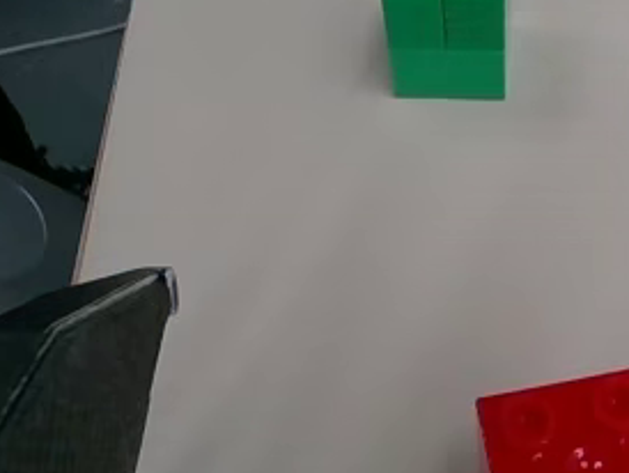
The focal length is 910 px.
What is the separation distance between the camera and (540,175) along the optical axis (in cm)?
22.6

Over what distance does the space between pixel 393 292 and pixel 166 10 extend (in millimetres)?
128

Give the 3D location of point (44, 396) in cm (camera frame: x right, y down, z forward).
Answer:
(-2.1, 1.2, 7.3)

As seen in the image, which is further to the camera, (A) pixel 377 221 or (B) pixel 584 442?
(A) pixel 377 221

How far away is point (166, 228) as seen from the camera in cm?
23.6

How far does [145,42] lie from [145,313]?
19.7 centimetres

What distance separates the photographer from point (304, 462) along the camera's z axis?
0.634ft

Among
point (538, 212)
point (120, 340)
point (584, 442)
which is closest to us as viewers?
point (120, 340)

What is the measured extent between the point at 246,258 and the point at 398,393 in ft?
0.177

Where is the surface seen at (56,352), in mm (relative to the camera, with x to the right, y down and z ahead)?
(-20, 9, 76)

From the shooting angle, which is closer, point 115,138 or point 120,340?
point 120,340

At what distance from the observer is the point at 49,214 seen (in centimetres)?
41.5

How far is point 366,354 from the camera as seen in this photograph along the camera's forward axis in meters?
0.205

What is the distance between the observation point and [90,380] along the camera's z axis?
8.3 centimetres

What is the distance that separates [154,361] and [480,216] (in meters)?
0.136

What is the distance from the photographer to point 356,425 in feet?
0.641

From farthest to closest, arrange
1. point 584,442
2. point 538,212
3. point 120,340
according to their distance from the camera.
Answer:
point 538,212 → point 584,442 → point 120,340

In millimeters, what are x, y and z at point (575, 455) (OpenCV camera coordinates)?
(43, 36, 146)

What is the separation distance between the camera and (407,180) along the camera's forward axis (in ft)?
0.765

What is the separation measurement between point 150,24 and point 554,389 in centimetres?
18.3

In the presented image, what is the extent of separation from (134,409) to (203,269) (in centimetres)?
13.3

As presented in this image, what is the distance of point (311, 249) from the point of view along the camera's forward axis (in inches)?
8.90

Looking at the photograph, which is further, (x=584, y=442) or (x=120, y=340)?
(x=584, y=442)
